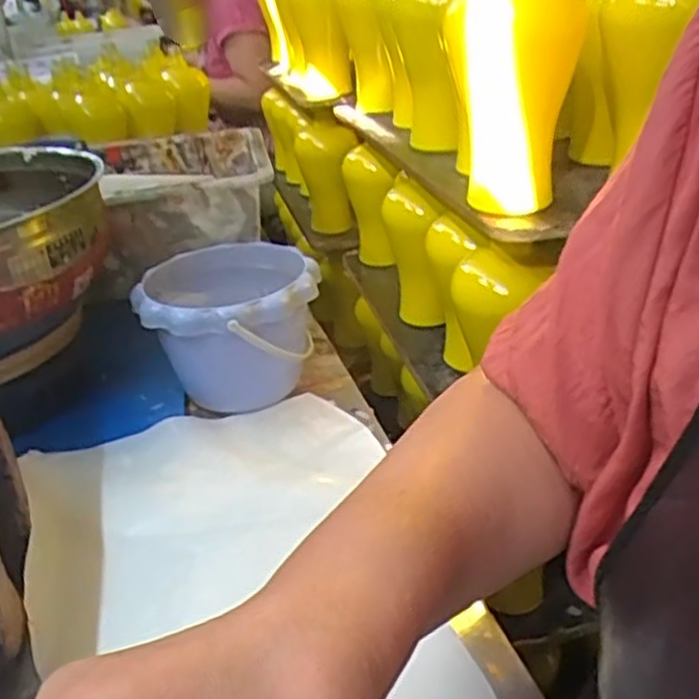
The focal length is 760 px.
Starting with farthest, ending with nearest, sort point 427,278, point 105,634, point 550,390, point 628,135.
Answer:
point 427,278 > point 628,135 > point 105,634 > point 550,390

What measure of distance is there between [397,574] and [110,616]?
325mm

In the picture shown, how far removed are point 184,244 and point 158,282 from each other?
8.62 inches

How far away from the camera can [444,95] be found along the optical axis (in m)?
0.818

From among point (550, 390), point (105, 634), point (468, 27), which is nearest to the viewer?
point (550, 390)

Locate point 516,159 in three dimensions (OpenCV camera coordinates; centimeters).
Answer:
(13.6, -15.5, 62.1)

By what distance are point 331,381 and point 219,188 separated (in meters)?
0.281

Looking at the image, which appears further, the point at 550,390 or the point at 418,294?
the point at 418,294

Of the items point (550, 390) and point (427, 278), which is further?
point (427, 278)

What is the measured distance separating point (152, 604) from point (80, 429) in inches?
7.75

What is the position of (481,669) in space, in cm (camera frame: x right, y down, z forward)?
(7.1, 17.2, 40.7)

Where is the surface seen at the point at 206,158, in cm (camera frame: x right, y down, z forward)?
(-23.1, -30.7, 122.2)

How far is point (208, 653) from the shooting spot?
0.646 feet

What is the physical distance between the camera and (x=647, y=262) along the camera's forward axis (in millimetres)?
263

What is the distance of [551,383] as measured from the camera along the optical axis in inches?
13.02

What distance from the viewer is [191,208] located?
87.1 cm

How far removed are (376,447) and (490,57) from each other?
312 mm

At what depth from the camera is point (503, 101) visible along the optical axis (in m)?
0.600

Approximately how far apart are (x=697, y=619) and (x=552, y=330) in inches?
5.29

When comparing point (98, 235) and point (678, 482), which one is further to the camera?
point (98, 235)

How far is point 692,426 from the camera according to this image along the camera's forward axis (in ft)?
0.835

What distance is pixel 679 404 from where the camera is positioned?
0.843ft

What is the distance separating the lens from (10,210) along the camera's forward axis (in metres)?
0.804
